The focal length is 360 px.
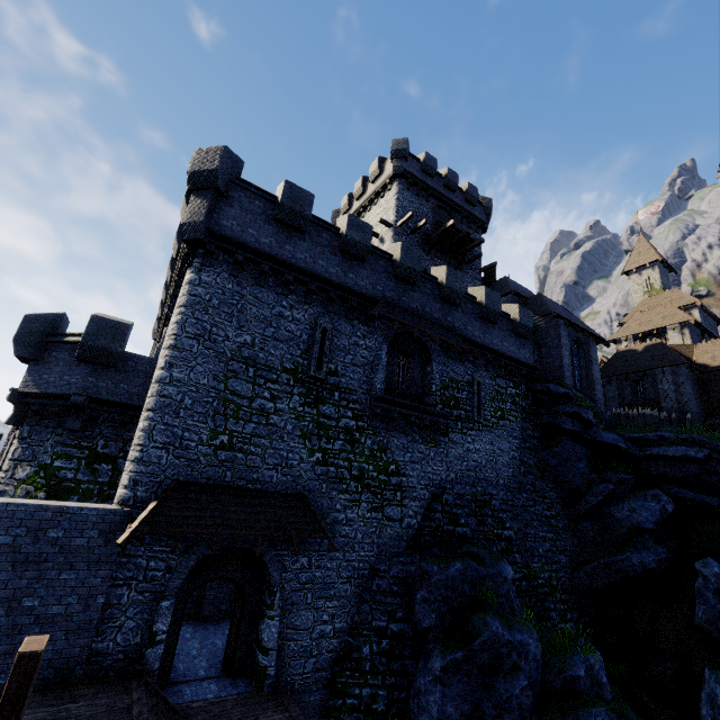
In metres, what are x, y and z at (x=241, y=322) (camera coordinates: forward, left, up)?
(13.15, 4.33, 1.38)

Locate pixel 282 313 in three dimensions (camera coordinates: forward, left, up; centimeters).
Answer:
(1414, 303, 183)

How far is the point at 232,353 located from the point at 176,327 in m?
1.97

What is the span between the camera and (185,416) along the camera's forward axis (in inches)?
450

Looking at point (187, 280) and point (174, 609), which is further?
point (187, 280)

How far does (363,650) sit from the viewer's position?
1227 cm

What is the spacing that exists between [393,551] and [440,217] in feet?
85.9

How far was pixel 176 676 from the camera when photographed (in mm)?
10914

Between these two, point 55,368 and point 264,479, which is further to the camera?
point 55,368

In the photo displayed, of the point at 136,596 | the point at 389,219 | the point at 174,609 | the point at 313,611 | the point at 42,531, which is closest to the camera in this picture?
the point at 42,531

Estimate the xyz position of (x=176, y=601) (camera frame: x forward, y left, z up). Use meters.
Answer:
(10.85, 5.54, -7.27)

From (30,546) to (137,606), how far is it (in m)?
3.09

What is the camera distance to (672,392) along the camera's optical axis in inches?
1094

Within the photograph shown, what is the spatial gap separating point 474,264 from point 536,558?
22.7 metres

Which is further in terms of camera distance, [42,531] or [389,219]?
[389,219]

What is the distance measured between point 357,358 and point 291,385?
10.7ft

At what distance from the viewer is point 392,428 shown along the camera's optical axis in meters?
15.4

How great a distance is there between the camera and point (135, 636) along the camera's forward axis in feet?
31.4

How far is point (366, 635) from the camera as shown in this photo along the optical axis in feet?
41.3

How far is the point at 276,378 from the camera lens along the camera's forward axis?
13.4 m

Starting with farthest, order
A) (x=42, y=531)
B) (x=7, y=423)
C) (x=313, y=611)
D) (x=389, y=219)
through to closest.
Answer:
1. (x=389, y=219)
2. (x=7, y=423)
3. (x=313, y=611)
4. (x=42, y=531)

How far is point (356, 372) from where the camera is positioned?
1533cm

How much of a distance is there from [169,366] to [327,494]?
23.4ft
